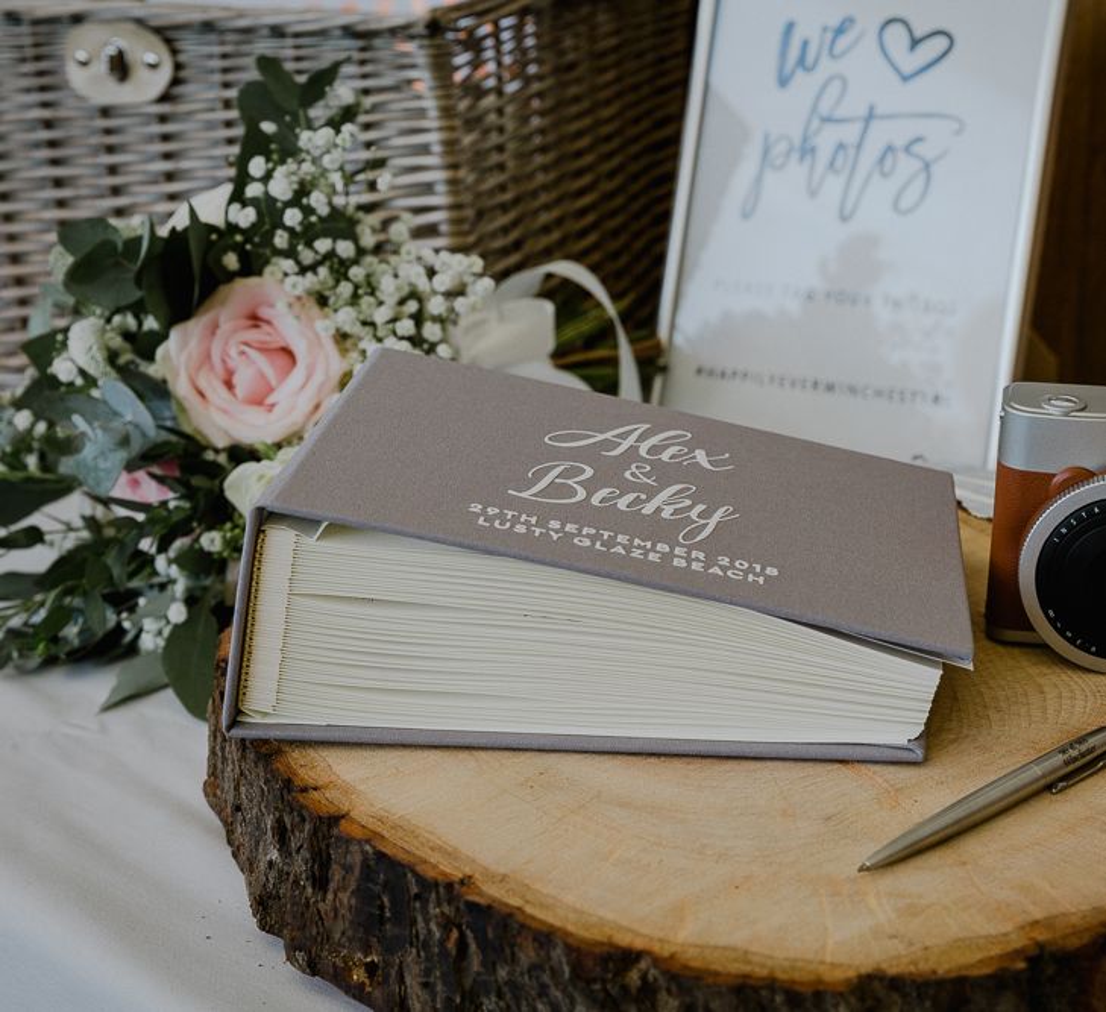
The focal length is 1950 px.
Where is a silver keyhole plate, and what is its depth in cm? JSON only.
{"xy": [117, 62], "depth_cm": 89.3}
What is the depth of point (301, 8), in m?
0.89
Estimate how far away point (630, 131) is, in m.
1.03
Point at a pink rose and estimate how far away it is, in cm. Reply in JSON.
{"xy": [252, 364], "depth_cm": 76.7}
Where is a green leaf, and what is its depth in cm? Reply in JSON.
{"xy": [191, 659], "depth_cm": 74.4}
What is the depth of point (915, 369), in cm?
91.2
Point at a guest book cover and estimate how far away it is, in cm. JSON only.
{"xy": [631, 502], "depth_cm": 62.3}
